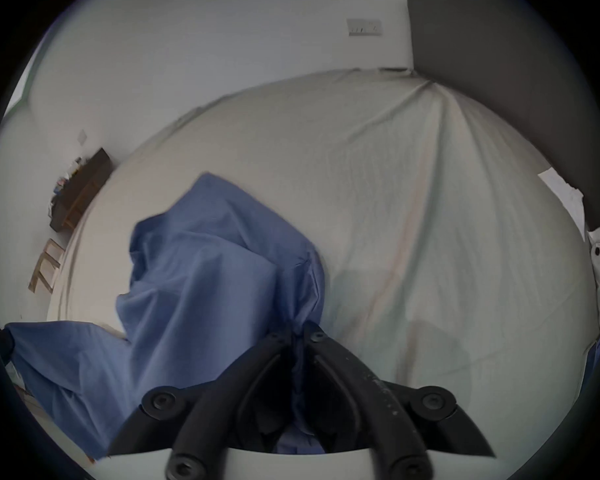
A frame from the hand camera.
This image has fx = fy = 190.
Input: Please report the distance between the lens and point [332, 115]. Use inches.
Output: 11.4
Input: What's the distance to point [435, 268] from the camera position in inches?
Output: 4.5
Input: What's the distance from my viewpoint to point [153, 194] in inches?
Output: 11.5
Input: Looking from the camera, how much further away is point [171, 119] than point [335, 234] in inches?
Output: 27.4
